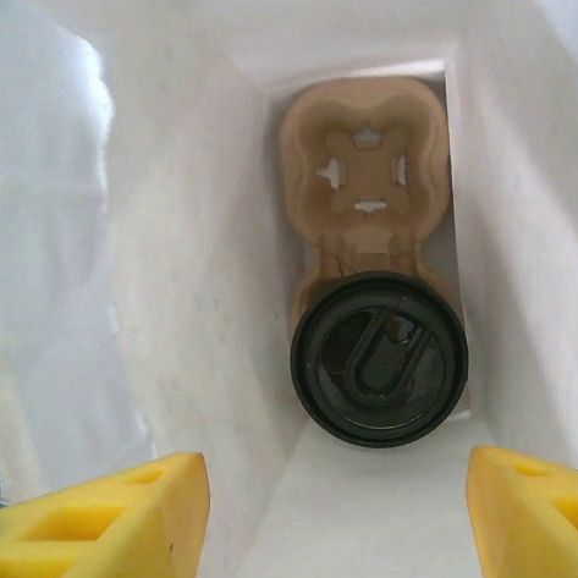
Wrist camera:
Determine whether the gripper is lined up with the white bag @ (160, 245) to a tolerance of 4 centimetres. No
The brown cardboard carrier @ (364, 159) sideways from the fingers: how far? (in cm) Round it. 2 centimetres right to line up with the brown cardboard carrier @ (364, 159).
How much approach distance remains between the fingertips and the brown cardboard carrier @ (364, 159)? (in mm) About 269 millimetres, forward only.
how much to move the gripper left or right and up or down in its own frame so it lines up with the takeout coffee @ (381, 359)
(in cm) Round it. To center the takeout coffee @ (381, 359) on the tool axis, the gripper moves 2 centimetres right and 5 centimetres down.
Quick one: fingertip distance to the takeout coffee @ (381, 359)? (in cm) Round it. 13 centimetres from the fingertips.
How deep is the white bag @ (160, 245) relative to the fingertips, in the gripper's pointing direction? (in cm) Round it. 9 centimetres ahead.
